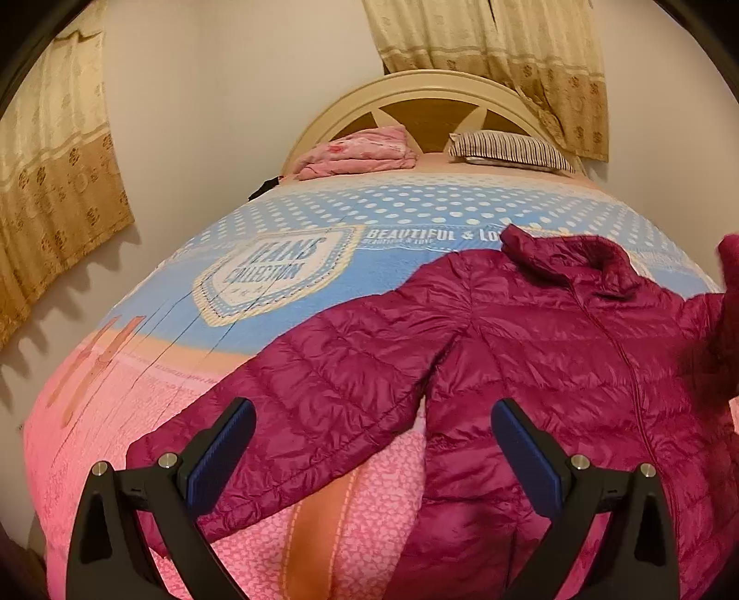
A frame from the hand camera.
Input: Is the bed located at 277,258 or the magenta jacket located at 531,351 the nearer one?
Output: the magenta jacket
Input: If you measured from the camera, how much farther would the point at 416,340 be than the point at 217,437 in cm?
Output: 18.2cm
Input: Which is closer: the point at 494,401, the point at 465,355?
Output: the point at 494,401
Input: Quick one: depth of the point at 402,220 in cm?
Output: 59.4cm
